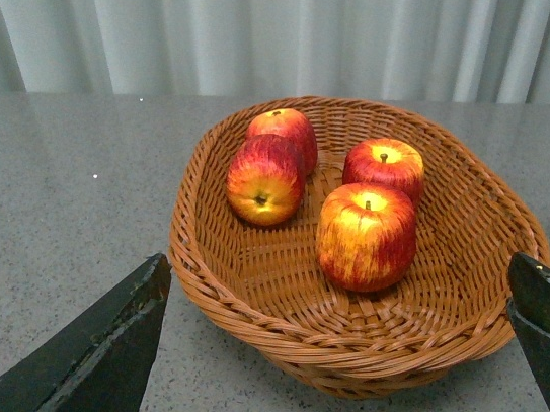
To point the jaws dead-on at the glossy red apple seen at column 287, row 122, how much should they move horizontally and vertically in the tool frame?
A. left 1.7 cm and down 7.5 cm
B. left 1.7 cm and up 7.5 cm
A. left 1.7 cm and down 7.5 cm
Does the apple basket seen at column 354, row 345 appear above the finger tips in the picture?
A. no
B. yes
A. no
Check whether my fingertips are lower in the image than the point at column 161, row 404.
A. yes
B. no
B. no
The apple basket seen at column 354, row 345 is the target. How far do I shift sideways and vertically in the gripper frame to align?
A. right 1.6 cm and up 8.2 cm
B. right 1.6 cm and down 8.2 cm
B. right 1.6 cm and down 8.2 cm
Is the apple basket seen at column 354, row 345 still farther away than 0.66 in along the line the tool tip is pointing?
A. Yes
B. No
A. Yes
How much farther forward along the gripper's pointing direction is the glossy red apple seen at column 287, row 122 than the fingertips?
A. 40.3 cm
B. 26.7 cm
B. 26.7 cm
